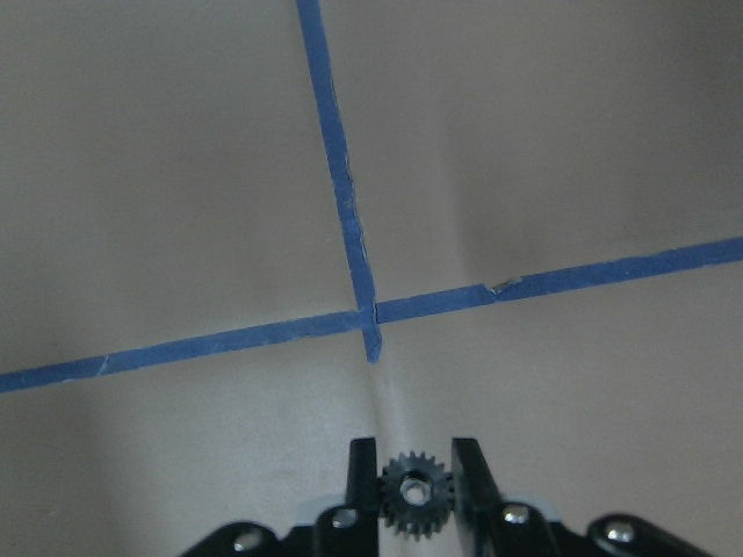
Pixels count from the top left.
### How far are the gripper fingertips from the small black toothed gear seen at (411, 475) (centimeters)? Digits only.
0.5

